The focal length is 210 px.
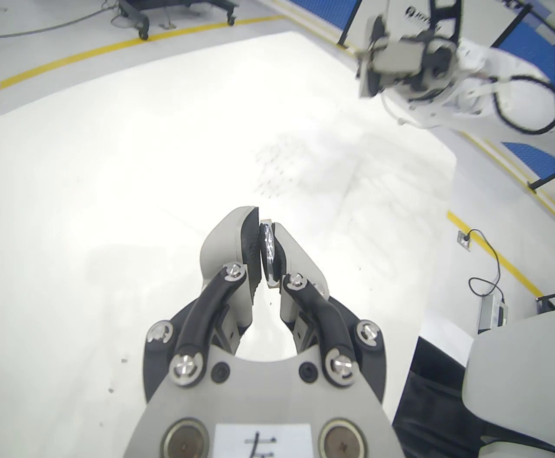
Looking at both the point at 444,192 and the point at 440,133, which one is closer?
the point at 444,192

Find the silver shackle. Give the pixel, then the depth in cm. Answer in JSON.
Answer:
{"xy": [269, 256], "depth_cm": 11.3}

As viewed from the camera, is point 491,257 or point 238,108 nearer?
point 238,108

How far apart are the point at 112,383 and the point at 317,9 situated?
3495 millimetres

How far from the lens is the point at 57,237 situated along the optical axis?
0.639 ft

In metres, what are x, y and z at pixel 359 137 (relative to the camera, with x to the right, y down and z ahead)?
(0.182, -0.186, 0.414)

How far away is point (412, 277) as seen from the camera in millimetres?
304

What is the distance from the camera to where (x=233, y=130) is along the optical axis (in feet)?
1.052

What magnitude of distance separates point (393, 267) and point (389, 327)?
0.281 ft

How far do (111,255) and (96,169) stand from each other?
4.44 inches

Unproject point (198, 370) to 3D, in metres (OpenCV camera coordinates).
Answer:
(-0.020, 0.039, 0.056)

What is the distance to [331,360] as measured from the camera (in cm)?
6.1

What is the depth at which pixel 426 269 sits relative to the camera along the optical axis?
1.050ft

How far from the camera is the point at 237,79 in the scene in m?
0.381

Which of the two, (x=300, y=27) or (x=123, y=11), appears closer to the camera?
(x=123, y=11)

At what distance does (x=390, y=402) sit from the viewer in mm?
219

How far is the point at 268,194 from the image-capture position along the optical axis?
286 millimetres

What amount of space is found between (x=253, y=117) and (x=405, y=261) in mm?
338
